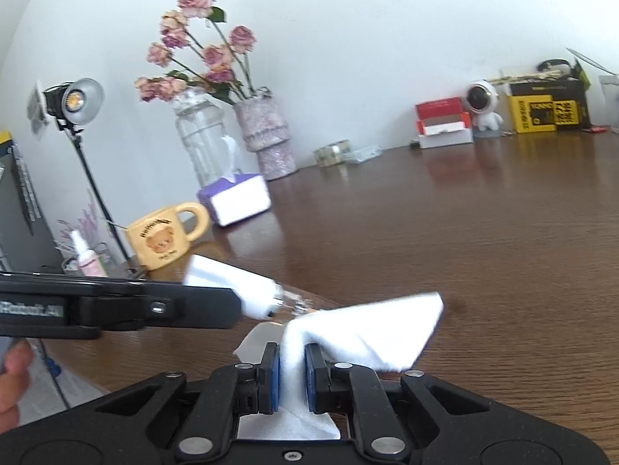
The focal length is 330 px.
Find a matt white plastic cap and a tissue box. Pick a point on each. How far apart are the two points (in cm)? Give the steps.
Matt white plastic cap: pixel (260, 293), depth ≈ 15.5 cm
Tissue box: pixel (230, 202), depth ≈ 53.4 cm
Offset in the image plane ≈ 15.0 cm
Depth offset = 53.4 − 15.5 = 37.9 cm
Distance = √(offset in the image plane² + depth offset²) = √(15.0² + 37.9²) = 40.8 cm
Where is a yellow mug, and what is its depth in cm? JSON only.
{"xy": [159, 240], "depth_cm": 47.6}
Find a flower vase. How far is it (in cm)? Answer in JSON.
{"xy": [262, 124], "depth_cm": 79.2}
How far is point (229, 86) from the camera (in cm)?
73.9
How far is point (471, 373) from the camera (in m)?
0.138
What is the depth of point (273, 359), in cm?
11.0
